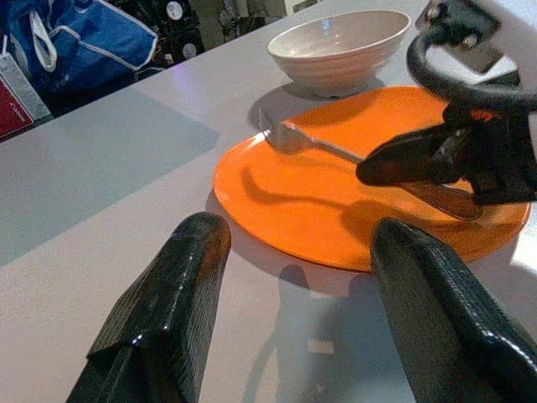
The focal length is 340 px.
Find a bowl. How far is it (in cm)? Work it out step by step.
Location: (336, 58)
Edges: (284, 71), (403, 36)
Apparent span = √((403 − 284)² + (71 − 36)²) = 124 px
True span ≈ 12.1 cm
Distance from the camera = focal length × true span / apparent span = 340 × 12.1 / 124 = 33.2 cm
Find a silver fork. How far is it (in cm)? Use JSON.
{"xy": [284, 136], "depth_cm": 32.1}
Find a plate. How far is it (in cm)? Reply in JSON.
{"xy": [303, 201], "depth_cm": 25.4}
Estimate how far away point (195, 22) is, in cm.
95.4
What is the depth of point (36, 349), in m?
0.215
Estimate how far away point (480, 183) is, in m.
0.165
